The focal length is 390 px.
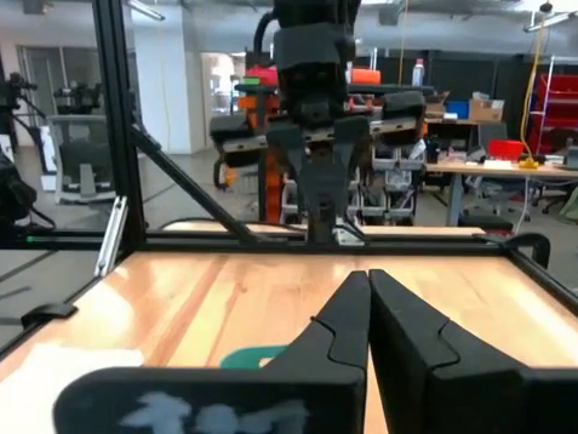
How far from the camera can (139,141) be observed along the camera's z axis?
715mm

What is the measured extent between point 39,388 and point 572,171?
8.591 feet

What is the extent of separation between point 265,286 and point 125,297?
20.5 centimetres

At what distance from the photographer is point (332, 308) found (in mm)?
78

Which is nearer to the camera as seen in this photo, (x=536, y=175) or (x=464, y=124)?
(x=536, y=175)

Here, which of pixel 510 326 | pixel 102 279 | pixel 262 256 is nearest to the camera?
pixel 510 326

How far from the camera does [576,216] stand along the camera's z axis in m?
3.468

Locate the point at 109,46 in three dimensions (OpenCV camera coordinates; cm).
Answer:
(-29.3, -28.0, 67.3)

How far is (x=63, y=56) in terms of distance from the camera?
4.520 m

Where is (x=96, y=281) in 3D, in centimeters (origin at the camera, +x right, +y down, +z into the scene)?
(-30.3, 10.3, 65.0)

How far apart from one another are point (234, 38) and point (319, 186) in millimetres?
4908

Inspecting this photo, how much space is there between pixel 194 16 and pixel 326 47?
505.5 cm

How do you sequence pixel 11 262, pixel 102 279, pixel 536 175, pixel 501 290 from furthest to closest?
pixel 11 262 > pixel 536 175 > pixel 102 279 > pixel 501 290

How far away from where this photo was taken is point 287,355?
6.1 cm

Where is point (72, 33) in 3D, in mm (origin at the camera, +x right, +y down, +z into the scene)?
(-2341, -1997, 4487)

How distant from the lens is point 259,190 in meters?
2.645

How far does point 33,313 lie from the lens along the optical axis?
546 millimetres

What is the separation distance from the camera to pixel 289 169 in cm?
34.2

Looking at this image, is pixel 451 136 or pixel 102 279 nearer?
pixel 102 279

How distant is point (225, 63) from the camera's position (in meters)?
4.814

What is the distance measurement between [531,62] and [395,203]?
8.180 feet

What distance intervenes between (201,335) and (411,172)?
192.6 centimetres

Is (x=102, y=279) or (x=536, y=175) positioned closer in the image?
(x=102, y=279)
